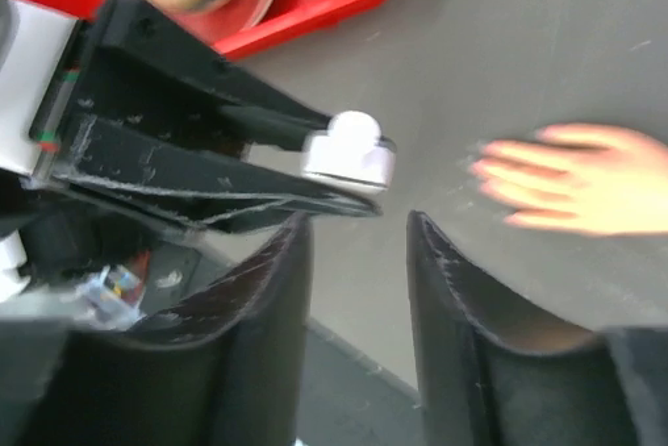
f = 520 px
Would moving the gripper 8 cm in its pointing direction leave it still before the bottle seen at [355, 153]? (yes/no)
No.
